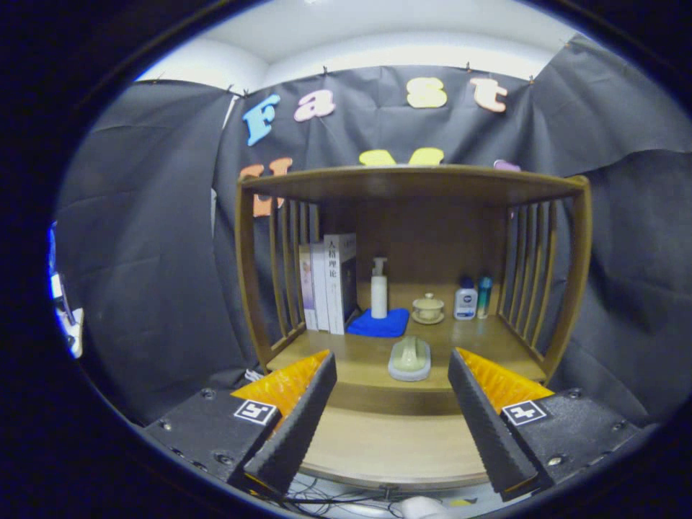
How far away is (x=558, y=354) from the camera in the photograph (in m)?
0.217

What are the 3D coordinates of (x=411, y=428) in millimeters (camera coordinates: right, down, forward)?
(98, 365, 307)

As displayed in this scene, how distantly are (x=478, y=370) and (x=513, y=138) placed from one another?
111.3 centimetres

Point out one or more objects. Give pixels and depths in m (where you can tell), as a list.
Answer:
- small lidded cup (428,307): 0.541 m
- blue cloth (378,324): 0.549 m
- wooden cabinet (410,184)
- countertop stand upright books (329,282): 0.522 m
- white pump bottle (378,289): 0.604 m

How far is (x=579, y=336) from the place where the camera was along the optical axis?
0.476 metres

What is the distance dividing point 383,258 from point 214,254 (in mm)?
1033

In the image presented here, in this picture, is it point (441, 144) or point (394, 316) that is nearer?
point (394, 316)

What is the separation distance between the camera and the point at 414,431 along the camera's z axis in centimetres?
29.7

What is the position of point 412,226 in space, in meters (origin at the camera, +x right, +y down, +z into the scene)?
(0.176, -0.102, 0.599)

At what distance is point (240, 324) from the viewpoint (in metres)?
1.197

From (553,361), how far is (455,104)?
118.2cm

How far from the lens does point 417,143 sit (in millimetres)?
841

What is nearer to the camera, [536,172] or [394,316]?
[394,316]

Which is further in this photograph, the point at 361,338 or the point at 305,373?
the point at 361,338

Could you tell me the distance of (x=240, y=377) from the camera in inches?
44.41

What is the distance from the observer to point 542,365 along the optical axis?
257 mm

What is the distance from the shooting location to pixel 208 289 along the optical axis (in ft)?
3.689

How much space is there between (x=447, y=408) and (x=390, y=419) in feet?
0.397
